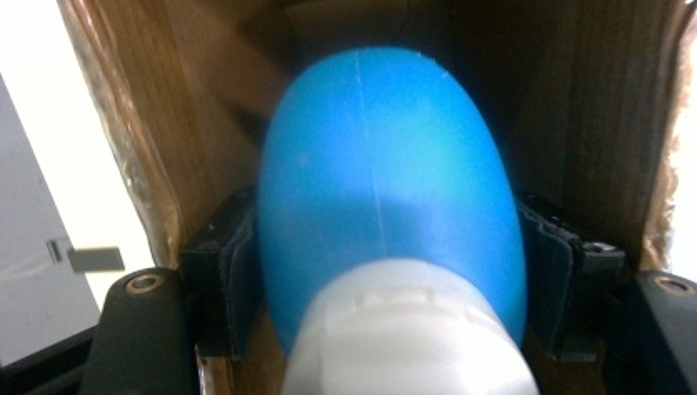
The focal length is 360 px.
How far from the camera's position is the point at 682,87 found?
0.189 feet

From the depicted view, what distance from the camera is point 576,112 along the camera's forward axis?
0.277ft

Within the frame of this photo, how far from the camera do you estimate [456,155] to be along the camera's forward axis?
0.230 ft

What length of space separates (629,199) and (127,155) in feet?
0.292

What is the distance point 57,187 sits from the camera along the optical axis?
27.3 cm

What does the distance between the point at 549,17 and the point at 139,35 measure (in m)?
0.098

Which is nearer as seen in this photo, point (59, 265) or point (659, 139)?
point (659, 139)

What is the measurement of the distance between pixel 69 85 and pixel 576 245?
0.305 meters

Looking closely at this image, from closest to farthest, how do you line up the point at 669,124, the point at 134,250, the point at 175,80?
the point at 669,124
the point at 175,80
the point at 134,250

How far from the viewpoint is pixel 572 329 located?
0.229 ft

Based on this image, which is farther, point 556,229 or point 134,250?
point 134,250

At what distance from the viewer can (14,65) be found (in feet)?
0.803

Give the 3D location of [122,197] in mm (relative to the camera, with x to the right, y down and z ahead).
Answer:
(-169, 0, 269)

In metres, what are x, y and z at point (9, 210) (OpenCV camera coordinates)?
(-0.304, 0.012, 0.321)

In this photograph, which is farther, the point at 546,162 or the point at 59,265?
the point at 59,265

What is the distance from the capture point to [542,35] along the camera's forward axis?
0.319 ft

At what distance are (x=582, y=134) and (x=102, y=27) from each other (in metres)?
0.100

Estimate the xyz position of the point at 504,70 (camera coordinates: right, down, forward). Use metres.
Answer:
(0.054, -0.044, 0.126)

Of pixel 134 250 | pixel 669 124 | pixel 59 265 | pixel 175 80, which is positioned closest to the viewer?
pixel 669 124

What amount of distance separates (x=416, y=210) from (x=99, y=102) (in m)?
0.059

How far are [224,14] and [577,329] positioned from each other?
0.415 ft

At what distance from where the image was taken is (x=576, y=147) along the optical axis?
0.086m

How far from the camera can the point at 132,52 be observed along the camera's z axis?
0.068 m
